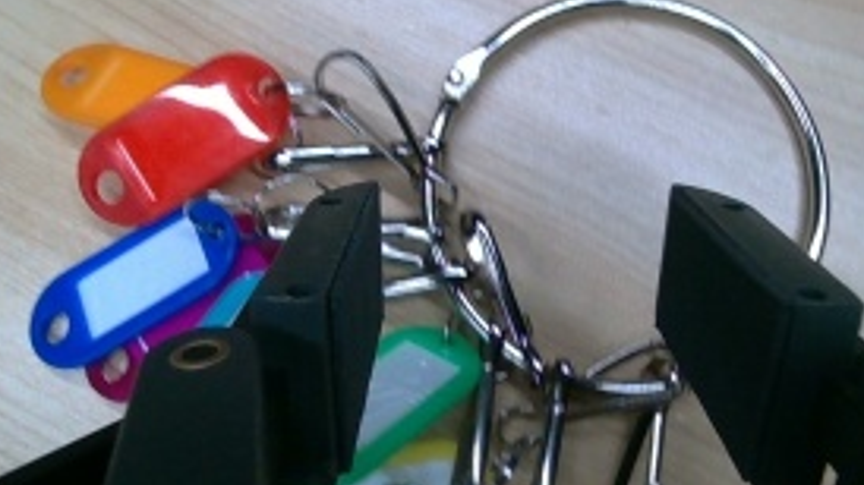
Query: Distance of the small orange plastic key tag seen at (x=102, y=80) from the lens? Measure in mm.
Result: 146
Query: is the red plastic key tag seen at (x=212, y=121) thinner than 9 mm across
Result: No.
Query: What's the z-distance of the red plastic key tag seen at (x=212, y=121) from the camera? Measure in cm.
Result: 13.6
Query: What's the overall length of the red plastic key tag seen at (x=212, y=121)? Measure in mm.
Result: 48
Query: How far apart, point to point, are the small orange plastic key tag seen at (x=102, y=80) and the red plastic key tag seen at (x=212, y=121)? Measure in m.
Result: 0.031
